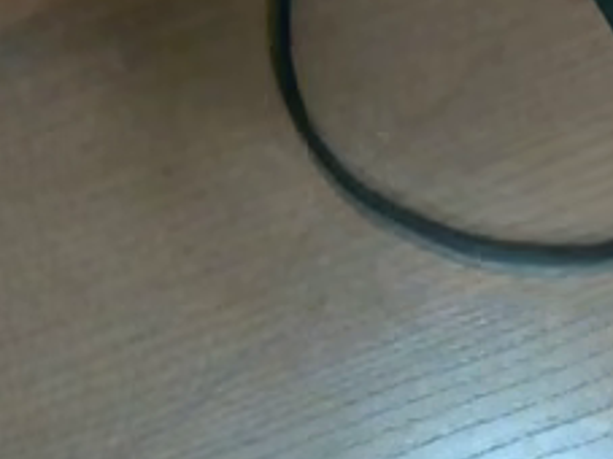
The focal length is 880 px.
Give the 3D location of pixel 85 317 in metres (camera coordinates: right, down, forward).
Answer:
(-0.057, 0.024, 0.249)

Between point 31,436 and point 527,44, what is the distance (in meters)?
0.172

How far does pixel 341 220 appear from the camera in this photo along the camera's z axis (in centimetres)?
24.6

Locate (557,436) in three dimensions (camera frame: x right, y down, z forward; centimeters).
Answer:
(7.2, 5.9, 24.2)

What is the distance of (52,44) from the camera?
25.0 cm

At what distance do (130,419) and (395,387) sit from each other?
7.2 cm

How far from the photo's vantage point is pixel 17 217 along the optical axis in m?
0.250

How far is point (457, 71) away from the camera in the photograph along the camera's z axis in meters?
0.244

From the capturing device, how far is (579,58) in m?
0.242

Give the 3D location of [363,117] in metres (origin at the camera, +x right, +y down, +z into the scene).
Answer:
(0.016, -0.031, 0.246)

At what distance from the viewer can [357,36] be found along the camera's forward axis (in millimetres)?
246

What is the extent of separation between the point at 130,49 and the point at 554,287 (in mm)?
132

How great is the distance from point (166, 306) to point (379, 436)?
68 mm

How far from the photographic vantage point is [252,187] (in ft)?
0.811

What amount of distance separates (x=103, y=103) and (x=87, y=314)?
5.6 cm

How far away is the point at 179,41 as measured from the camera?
0.248 meters

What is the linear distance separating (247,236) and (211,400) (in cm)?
4.6

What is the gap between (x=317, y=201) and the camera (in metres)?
0.246
